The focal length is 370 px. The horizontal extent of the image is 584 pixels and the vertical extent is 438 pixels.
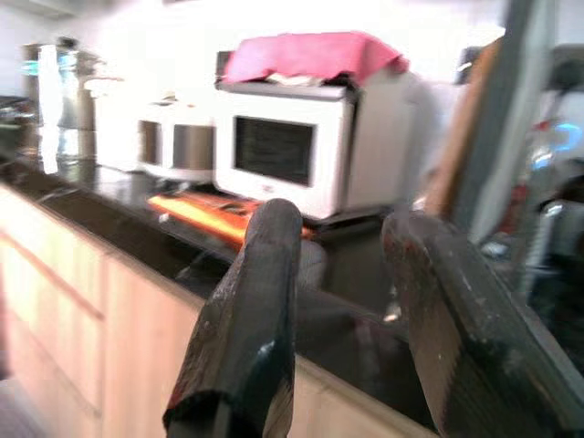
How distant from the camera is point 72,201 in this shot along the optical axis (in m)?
0.91

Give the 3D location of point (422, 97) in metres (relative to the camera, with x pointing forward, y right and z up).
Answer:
(0.891, 0.314, 0.285)

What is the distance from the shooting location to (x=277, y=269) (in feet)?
0.22

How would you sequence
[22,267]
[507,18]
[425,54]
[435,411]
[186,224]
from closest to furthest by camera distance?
1. [435,411]
2. [507,18]
3. [186,224]
4. [425,54]
5. [22,267]

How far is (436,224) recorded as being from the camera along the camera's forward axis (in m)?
0.08

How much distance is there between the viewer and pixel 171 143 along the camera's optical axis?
2.929 ft

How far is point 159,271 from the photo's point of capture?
657mm

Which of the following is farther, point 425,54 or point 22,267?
point 22,267

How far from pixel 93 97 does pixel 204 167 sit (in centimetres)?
58.2

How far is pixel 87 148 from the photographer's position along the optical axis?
1.20 meters

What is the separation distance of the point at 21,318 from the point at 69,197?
56.1cm

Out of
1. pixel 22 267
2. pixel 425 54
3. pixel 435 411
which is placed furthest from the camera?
pixel 22 267

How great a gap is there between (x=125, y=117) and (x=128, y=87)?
120 mm

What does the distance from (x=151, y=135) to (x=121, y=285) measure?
383mm

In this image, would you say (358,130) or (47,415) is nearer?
(358,130)

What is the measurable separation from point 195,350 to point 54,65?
4.762 ft

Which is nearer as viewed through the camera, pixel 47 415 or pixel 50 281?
pixel 50 281

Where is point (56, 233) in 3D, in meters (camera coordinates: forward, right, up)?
(0.915, -0.590, -0.045)

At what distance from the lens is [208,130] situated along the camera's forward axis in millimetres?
889

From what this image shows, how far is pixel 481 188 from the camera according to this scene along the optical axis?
1.081 ft

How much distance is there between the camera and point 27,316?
44.99 inches

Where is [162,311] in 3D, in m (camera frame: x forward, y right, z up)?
(0.670, -0.237, -0.176)

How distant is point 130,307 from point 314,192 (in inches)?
17.28
